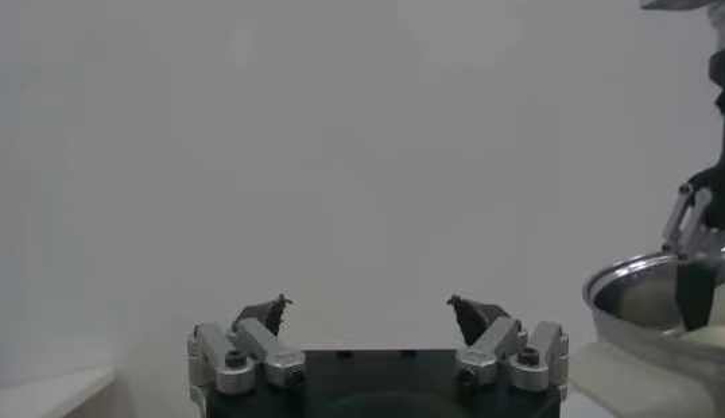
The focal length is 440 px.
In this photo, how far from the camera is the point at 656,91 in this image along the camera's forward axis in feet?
1.910

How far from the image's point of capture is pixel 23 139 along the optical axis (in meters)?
0.622

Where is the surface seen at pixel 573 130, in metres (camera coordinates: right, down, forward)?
(0.277, -0.104, 0.591)

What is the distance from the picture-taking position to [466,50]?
584 mm

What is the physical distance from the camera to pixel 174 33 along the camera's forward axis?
23.48 inches

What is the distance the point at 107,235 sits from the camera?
635 mm

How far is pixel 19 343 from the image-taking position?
66.2 centimetres

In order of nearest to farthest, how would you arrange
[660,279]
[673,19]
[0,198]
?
[660,279] → [673,19] → [0,198]

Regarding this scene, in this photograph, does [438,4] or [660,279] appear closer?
[660,279]

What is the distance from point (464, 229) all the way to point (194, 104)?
16.20 inches

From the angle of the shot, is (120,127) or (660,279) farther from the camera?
(120,127)

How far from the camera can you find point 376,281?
24.66 inches

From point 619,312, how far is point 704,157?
35.5 cm

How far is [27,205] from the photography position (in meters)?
0.634

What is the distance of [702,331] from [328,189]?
43.1 cm

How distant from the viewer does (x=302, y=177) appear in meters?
0.612

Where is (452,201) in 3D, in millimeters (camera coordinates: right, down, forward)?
(121, -10, 608)

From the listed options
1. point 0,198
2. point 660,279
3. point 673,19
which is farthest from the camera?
point 0,198

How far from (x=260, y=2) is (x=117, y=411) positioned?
2.113 ft

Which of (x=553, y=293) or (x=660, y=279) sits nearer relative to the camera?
(x=660, y=279)

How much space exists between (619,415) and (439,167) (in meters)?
0.390

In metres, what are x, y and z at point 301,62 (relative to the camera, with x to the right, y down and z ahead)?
(-0.083, -0.197, 0.594)

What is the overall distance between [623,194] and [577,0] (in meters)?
0.259
